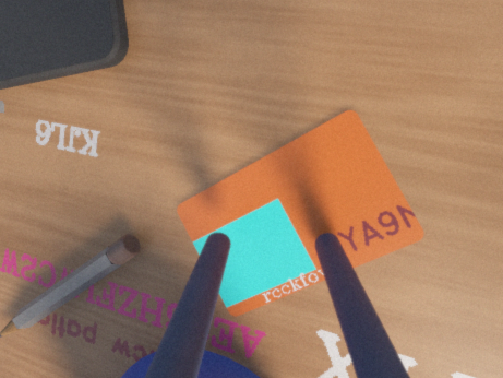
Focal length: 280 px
The pencil, relative to the gripper: left side or right side?
left
pointing line of jaws within 0.03 m of the card
Answer yes or no.
Yes
Would the phone remain out ahead of the end effector after it moves 0.06 m forward? Answer yes or no.
No
For the gripper to line up with the phone, what vertical move in the gripper frame is needed in m?
up: 0.098
How much reach is still needed along the approach axis to get level with the card in m?
0.006
In the left-right direction, how far is the phone from the fingers in m?
left: 0.112
what's the forward distance to the pencil from the fingertips along the gripper's pointing direction
Give it in m.
0.017
In the direction the gripper is pointing, how far off is the surface at (x=205, y=168) in m?
0.018
